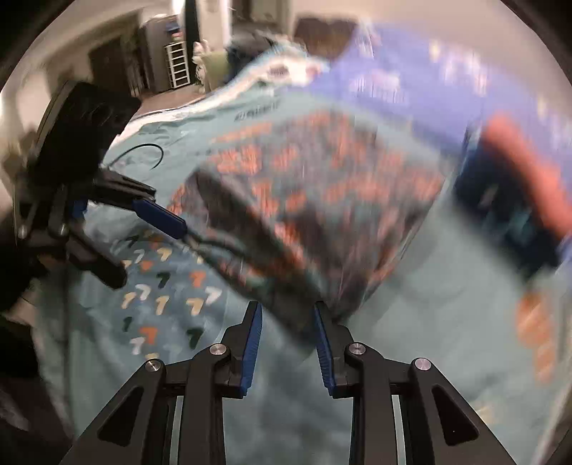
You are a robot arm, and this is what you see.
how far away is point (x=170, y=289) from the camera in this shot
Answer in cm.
14.2

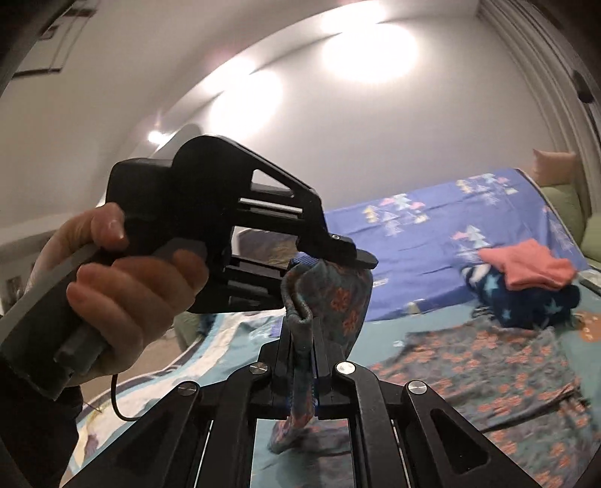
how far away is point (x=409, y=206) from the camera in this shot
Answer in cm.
121.8

